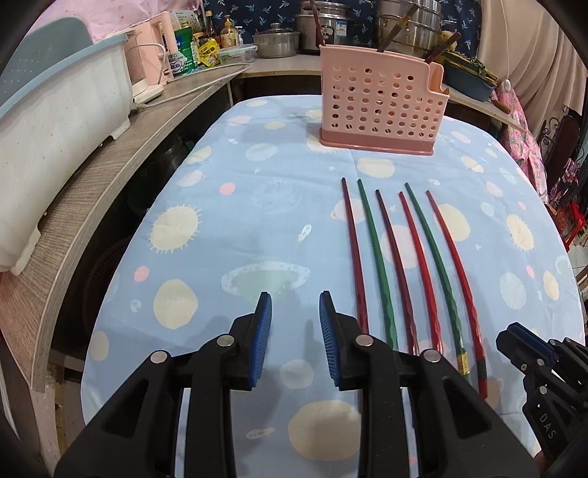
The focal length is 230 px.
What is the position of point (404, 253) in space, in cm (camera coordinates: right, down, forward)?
(10.4, 1.4, 19.6)

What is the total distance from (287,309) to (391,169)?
8.63 inches

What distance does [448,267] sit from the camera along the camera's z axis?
18.4cm

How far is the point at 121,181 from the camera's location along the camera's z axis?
0.669 feet

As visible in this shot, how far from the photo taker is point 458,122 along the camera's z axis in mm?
399

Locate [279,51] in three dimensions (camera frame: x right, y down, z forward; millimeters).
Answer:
(-57, -717, 645)

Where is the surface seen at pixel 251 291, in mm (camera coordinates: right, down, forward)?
(-36, 44, 184)

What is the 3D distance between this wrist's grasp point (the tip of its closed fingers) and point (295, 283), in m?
0.056

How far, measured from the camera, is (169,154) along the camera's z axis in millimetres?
461

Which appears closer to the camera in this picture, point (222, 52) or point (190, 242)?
point (190, 242)

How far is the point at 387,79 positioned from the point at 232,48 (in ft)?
2.318

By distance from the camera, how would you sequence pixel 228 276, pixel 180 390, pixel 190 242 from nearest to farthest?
pixel 180 390 → pixel 228 276 → pixel 190 242

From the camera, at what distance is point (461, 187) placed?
249mm

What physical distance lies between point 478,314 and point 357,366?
17.6 centimetres

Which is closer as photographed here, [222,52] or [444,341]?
[444,341]

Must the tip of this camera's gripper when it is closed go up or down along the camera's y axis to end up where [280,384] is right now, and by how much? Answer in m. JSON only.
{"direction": "down", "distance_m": 0.070}

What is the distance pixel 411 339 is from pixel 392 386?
12.1 centimetres

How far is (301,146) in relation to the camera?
307 millimetres

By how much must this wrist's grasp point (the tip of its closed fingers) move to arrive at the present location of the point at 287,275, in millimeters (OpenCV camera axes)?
(-6, -4, 61)

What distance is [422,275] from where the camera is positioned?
182mm

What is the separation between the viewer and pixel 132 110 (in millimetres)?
325

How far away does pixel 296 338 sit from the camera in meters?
0.160

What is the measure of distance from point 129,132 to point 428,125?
473 millimetres

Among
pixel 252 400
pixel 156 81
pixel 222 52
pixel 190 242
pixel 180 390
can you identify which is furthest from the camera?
pixel 222 52

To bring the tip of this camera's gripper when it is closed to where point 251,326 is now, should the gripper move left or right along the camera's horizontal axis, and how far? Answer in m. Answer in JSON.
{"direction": "left", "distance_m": 0.018}

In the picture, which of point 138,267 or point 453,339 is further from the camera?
point 138,267

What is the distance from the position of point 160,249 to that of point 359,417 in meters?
0.242
